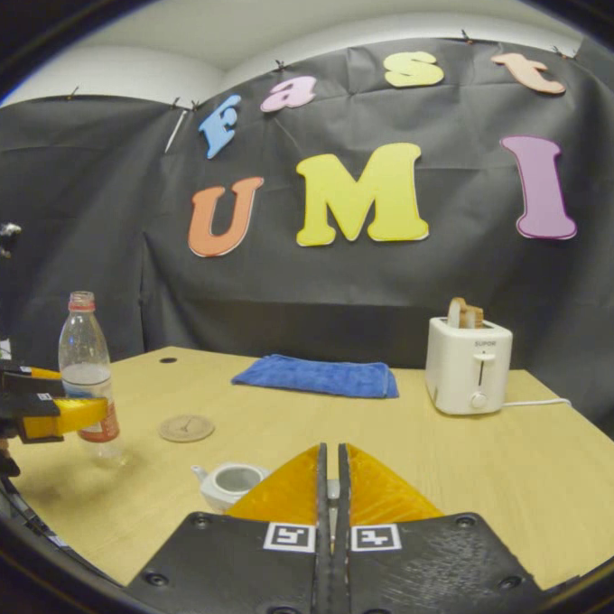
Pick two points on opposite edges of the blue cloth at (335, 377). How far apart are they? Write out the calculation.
True size ≈ 35.6 cm
Edge pixels: (246, 370), (396, 382)
Size in the image = √((396 − 246)² + (382 − 370)²) = 150 px
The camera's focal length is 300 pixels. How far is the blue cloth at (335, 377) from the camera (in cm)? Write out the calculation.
Depth = focal length × true size ÷ size in the image = 300 × 35.6 ÷ 150 = 71.2 cm
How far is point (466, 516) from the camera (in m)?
0.069
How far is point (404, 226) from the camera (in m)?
0.663
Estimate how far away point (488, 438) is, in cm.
38.2
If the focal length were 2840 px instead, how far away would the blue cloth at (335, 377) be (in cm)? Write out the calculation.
Depth = focal length × true size ÷ size in the image = 2840 × 35.6 ÷ 150 = 674.0 cm
